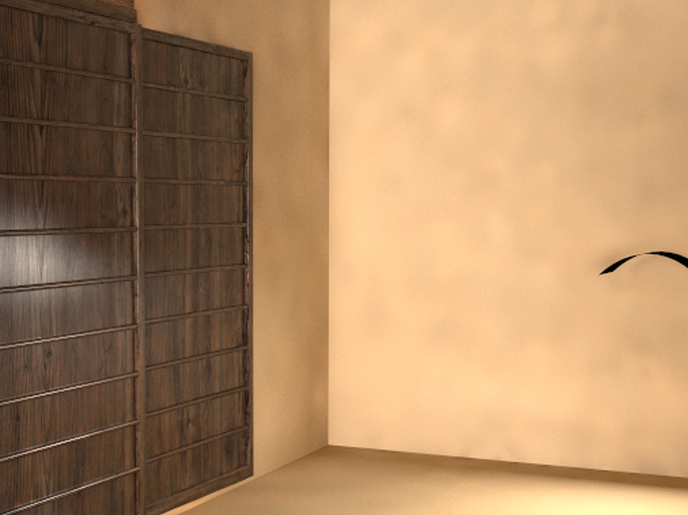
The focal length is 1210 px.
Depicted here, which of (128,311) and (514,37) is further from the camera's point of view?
(514,37)

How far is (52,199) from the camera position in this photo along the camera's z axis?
14.6ft

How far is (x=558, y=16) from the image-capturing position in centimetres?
595

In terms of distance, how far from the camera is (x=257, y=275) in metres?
5.87

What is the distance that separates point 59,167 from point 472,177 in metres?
2.39

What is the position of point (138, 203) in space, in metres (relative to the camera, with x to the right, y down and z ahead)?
(-0.80, -0.21, 4.87)

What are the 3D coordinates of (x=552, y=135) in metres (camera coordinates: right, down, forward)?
(1.04, -0.61, 5.98)

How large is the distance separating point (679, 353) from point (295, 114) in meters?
2.26

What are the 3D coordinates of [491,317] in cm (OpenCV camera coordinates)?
(76, 31, 617)

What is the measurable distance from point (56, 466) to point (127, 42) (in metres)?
1.64

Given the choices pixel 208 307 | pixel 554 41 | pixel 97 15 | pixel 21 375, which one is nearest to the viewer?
pixel 21 375

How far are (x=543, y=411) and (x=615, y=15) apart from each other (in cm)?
200

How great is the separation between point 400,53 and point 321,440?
6.91ft

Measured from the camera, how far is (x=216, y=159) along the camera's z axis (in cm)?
549

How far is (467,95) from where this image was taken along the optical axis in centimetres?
617

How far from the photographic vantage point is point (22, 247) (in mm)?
4307

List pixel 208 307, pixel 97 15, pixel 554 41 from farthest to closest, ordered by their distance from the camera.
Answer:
pixel 554 41 → pixel 208 307 → pixel 97 15

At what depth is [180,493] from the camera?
525cm

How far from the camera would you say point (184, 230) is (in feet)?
17.3

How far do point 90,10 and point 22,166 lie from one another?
671 mm

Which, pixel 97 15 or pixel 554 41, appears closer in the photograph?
pixel 97 15

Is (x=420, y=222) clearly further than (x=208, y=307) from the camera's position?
Yes

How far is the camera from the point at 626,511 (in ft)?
17.0
